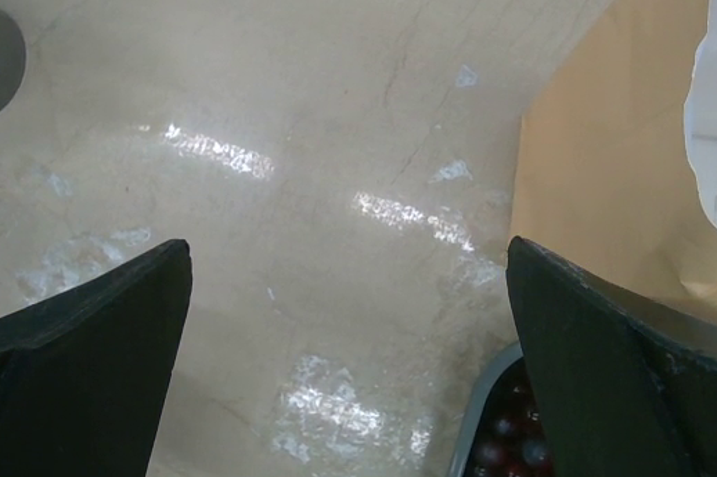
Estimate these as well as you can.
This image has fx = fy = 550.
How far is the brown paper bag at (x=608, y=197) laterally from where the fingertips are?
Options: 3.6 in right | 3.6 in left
3.6 in right

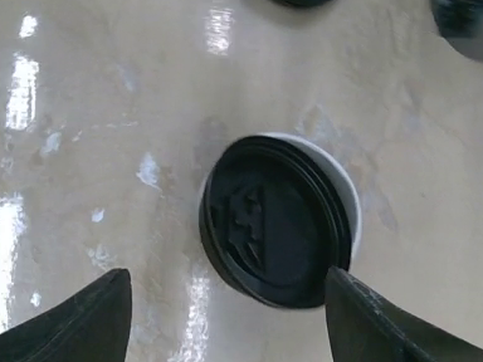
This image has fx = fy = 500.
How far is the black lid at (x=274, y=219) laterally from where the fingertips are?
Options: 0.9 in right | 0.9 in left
0.9 in right

